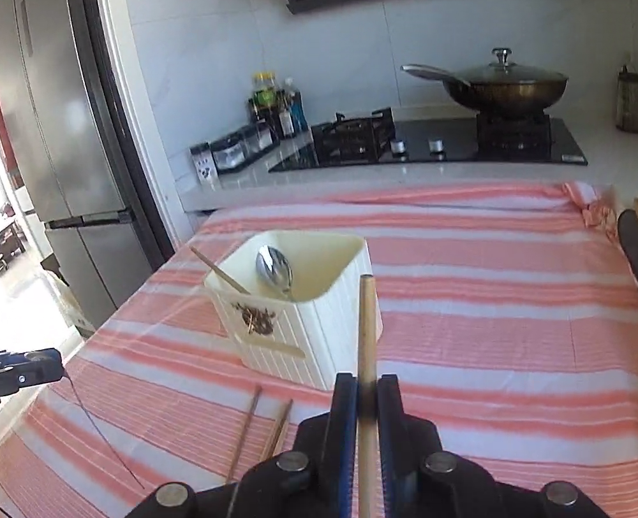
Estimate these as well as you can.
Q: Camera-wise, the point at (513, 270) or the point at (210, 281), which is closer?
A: The point at (210, 281).
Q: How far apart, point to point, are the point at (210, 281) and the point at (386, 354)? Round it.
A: 9 inches.
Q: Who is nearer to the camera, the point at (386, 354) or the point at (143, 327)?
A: The point at (386, 354).
